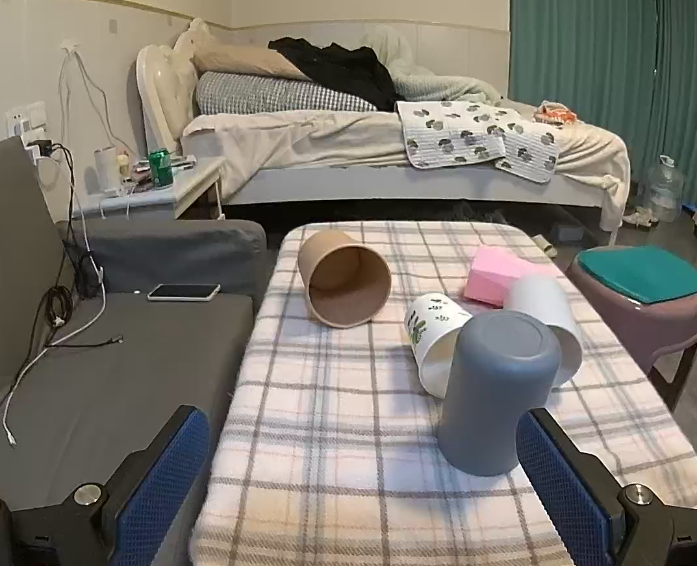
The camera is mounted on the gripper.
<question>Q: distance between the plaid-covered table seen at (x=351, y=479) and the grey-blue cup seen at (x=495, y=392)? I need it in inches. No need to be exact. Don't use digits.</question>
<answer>five inches</answer>
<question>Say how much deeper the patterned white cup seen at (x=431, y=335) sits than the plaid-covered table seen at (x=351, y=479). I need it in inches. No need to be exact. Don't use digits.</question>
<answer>two inches</answer>
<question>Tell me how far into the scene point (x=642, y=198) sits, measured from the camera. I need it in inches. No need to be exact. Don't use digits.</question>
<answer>ninety-three inches</answer>
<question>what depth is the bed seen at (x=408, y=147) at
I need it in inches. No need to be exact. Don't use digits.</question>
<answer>fifty-eight inches</answer>
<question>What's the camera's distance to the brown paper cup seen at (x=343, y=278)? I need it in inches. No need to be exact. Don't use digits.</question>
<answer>nineteen inches</answer>
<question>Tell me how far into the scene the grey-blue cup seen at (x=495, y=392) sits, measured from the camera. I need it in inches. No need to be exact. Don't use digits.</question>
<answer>eight inches</answer>
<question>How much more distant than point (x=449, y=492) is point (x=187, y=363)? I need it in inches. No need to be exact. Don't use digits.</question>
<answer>seventeen inches</answer>
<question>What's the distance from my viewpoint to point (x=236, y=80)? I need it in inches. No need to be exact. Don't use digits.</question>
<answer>sixty-three inches</answer>
